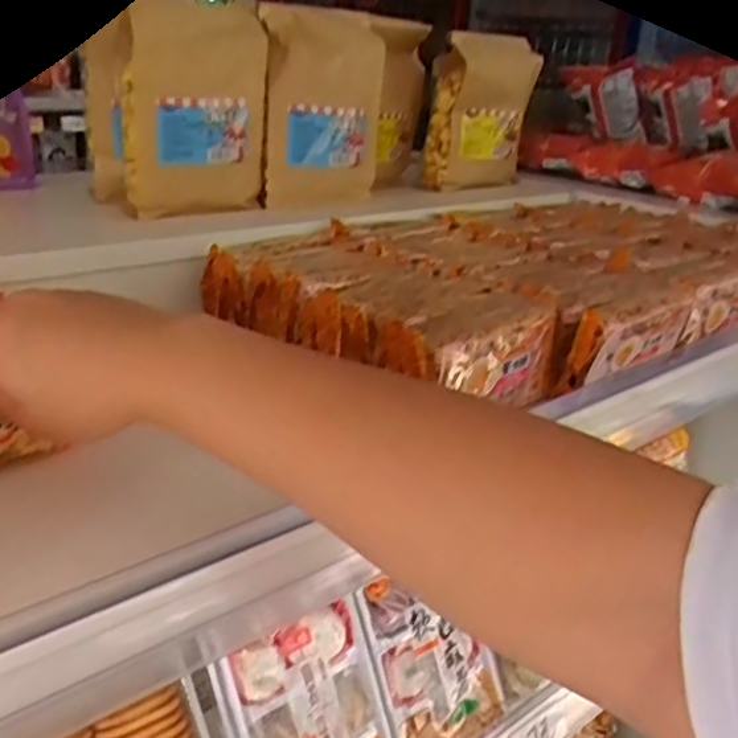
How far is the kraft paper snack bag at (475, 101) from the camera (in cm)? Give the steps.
Opposite edges: (493, 34), (471, 187)
Actual span: about 18.9 cm
Apparent span = sqrt((493 - 471)^2 + (187 - 34)^2) = 155 px
Focal length: about 740 px
Depth = focal length * actual span / apparent span = 740 * 18.9 / 155 = 90.2 cm
